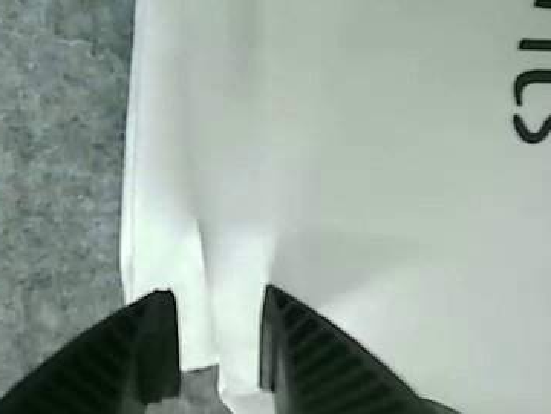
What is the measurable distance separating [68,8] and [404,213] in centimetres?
7.8

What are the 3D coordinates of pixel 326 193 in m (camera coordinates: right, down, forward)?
(0.010, -0.003, 0.143)

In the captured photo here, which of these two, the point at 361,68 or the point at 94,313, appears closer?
the point at 361,68

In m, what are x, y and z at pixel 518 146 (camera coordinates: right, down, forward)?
(0.048, -0.012, 0.142)

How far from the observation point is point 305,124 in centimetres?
13.7

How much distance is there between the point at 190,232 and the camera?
0.479 ft

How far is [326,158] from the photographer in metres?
0.140

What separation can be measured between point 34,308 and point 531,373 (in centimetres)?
11.7

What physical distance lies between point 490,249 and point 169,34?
0.081m

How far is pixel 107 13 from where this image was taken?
127 millimetres

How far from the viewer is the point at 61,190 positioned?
14.3 cm

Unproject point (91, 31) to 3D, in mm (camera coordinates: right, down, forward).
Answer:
(-35, -33, 128)

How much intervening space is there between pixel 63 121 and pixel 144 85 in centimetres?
1.8

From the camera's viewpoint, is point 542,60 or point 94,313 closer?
point 542,60

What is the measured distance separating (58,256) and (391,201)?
7.3 centimetres

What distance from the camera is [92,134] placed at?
0.138m

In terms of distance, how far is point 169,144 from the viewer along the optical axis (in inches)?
5.44

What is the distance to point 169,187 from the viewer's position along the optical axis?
0.468 feet

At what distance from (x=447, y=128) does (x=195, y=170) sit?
0.051m

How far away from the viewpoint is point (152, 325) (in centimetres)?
11.6

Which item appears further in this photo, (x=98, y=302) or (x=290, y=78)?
(x=98, y=302)
